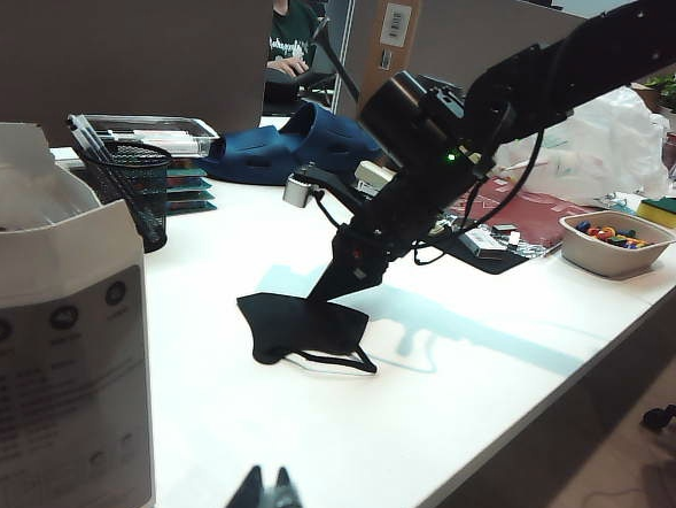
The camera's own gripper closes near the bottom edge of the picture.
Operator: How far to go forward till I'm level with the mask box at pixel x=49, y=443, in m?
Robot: 0.098m
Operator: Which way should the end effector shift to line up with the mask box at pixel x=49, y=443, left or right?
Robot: left
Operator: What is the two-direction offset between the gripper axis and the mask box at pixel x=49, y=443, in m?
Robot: 0.108m to the left / 0.093m down
